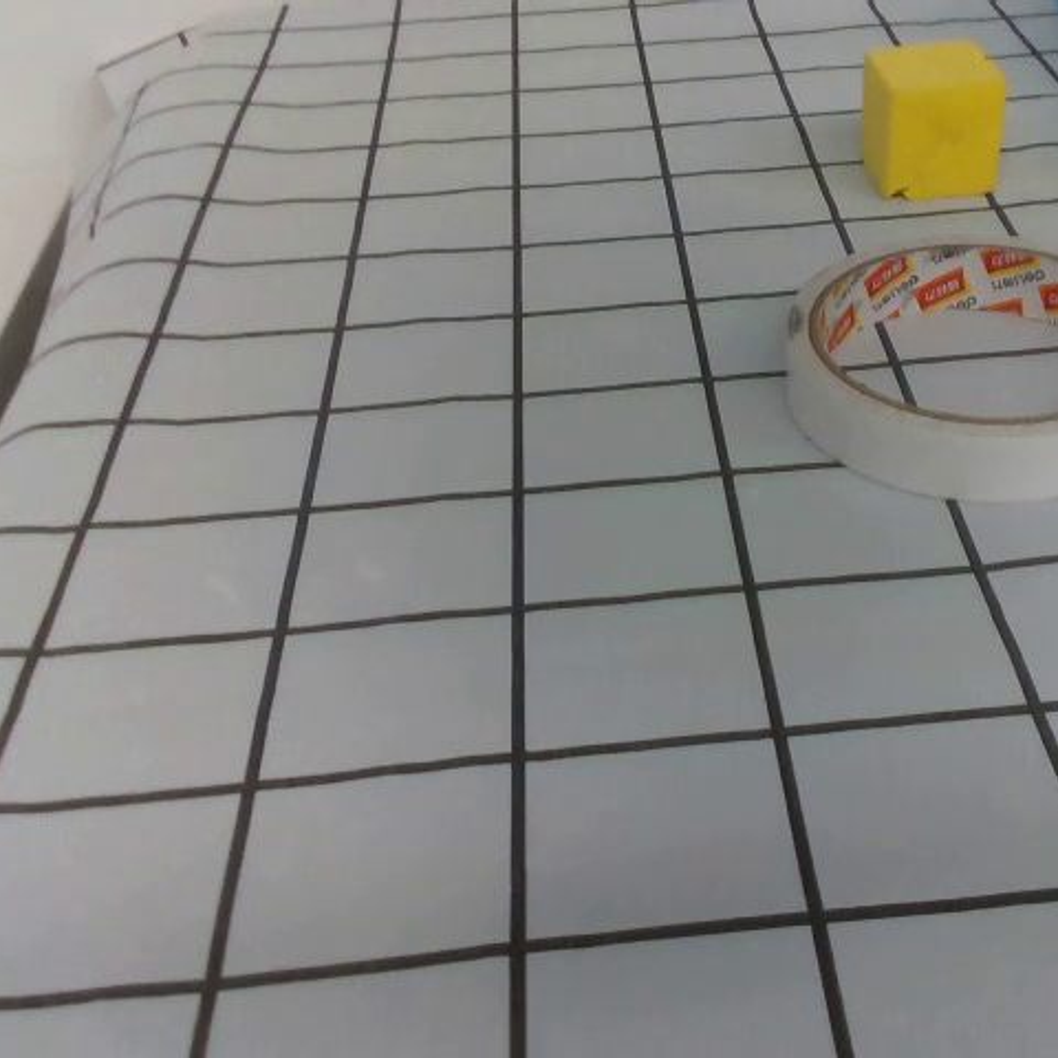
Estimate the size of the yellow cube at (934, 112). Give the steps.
True span ≈ 4.9 cm
Edges: (934, 42), (934, 197)
Span in pixels = 197 − 42 = 155 px
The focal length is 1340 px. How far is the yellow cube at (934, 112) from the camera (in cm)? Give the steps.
Depth = focal length × true span / span in pixels = 1340 × 4.9 / 155 = 42.4 cm
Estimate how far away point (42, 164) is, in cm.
64.4
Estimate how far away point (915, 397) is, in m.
0.348
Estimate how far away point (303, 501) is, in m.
0.321
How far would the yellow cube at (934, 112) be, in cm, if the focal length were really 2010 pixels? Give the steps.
Depth = focal length × true span / span in pixels = 2010 × 4.9 / 155 = 63.5 cm
